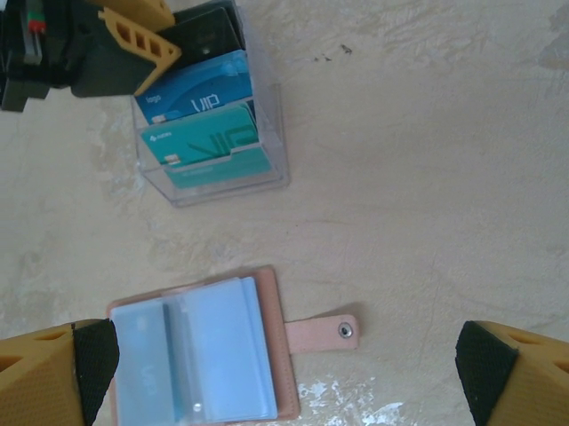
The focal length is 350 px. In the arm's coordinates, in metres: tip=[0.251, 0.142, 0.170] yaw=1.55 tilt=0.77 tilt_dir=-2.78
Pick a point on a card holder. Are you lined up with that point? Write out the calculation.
Card holder: at (200, 351)
Spot straight below the gripper: (363, 311)
Error right in the picture ≈ -0.120 m
Error up in the picture ≈ -0.032 m
Picture right, in the arm's axes = (cos(yaw), sin(yaw)) = (cos(1.55), sin(1.55)) = (0.021, 1.000)
Picture up, in the arm's axes = (-sin(yaw), cos(yaw)) = (-1.000, 0.021)
Move = error right · picture right + error up · picture up = -0.120 · (0.021, 1.000) + (-0.032) · (-1.000, 0.021) = (0.029, -0.121) m
Goal = tip + move = (0.251, 0.142) + (0.029, -0.121) = (0.280, 0.021) m
Length of the move = √(0.029² + (-0.121)²) = 0.124 m
Lined up (within 0.02 m)? 0.124 ≥ 0.02, so no
